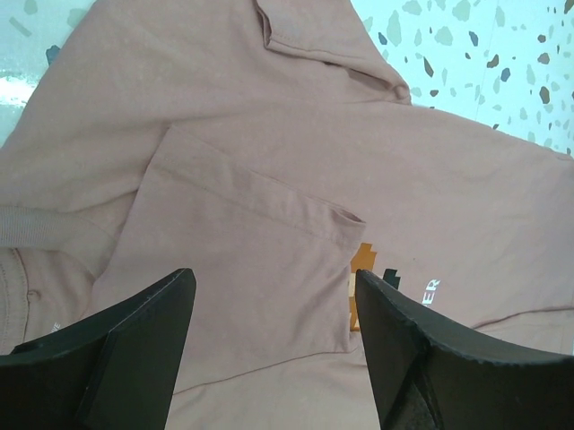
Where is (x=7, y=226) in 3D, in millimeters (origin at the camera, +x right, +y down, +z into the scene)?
(-157, 5, 190)

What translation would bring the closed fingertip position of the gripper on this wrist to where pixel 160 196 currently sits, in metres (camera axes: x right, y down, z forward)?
(-0.077, -0.038, 0.075)

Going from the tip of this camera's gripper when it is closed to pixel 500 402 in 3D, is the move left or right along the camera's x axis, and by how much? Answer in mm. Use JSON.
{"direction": "right", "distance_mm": 40}

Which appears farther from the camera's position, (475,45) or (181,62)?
(475,45)

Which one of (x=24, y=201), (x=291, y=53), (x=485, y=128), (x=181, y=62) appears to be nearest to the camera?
(x=24, y=201)

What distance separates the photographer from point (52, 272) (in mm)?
203

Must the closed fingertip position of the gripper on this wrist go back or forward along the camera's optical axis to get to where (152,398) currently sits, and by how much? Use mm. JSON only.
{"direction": "back", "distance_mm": 46}

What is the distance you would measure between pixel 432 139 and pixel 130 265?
269 millimetres

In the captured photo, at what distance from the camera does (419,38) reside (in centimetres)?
29.6

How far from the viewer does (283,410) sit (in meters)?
0.287

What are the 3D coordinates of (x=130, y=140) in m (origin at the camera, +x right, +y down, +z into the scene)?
(-0.099, -0.047, 0.212)

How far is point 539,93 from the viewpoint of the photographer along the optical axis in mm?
376

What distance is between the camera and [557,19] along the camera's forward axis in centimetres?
37.2

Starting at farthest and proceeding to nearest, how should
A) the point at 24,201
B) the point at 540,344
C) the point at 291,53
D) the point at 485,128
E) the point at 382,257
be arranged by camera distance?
the point at 540,344 → the point at 485,128 → the point at 382,257 → the point at 291,53 → the point at 24,201

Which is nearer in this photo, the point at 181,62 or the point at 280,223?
the point at 181,62

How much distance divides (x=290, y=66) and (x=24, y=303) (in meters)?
0.225

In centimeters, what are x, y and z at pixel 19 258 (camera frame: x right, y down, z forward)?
(-15.4, 2.3, 19.4)

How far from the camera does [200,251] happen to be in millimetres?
240

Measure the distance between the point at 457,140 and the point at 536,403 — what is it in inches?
12.84

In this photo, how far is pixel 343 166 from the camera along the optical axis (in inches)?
11.02

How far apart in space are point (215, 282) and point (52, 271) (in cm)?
9.8

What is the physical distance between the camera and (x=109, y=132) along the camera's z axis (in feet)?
0.678

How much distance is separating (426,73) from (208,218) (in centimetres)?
22.6

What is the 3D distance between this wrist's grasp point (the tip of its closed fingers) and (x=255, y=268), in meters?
0.113

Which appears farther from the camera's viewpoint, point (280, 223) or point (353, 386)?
point (353, 386)

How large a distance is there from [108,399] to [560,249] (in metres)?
0.521

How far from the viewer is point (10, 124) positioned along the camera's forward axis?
7.32 inches
